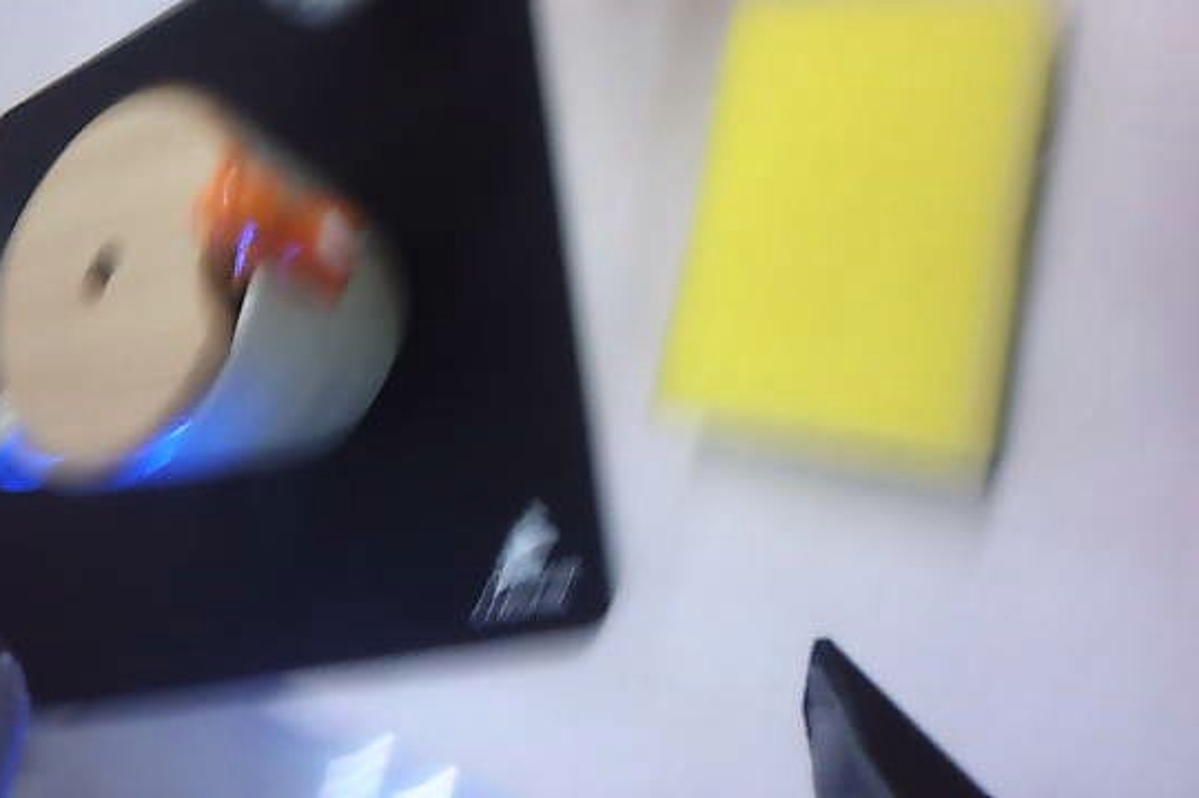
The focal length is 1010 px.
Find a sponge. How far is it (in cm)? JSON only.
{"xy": [841, 331], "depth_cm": 21.1}
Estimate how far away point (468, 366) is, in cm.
29.7
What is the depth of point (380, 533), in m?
0.30
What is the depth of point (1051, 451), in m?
0.21
